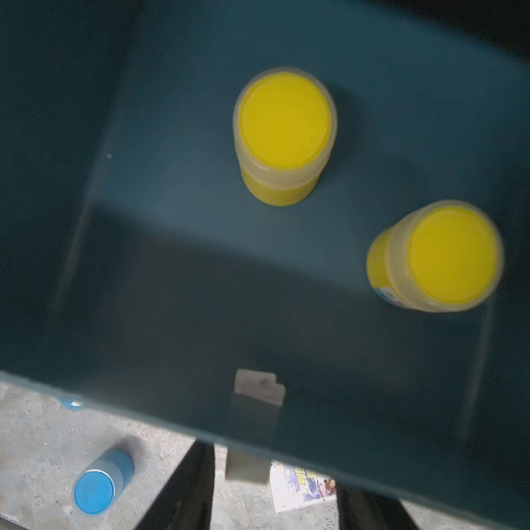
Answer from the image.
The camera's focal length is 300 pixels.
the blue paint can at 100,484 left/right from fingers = 14.1 centimetres left.
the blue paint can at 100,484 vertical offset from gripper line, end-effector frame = 15.9 centimetres down.
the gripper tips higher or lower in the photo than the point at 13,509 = Higher.
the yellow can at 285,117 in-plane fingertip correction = 0.2 centimetres right / 8.6 centimetres up.
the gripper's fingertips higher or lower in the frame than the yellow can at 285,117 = Lower.
